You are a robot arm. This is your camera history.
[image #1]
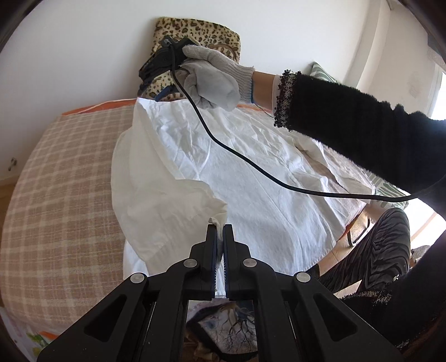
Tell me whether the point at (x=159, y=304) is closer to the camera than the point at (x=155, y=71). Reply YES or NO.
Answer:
YES
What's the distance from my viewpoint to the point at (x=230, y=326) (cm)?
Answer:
36
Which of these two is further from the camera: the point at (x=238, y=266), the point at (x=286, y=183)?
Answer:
point at (x=286, y=183)
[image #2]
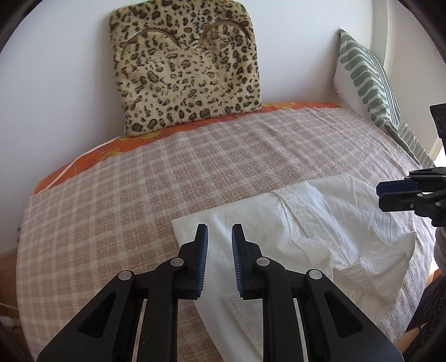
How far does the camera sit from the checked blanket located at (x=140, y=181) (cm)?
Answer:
25
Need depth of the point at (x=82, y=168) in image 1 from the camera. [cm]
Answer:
24
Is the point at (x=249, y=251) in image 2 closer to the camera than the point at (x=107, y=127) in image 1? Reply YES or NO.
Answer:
YES
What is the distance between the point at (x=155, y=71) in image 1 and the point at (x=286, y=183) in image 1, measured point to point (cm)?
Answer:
35
